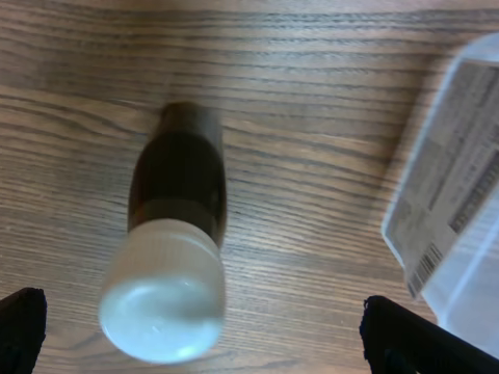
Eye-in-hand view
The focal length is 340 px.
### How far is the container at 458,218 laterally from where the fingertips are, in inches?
Right 4 inches.

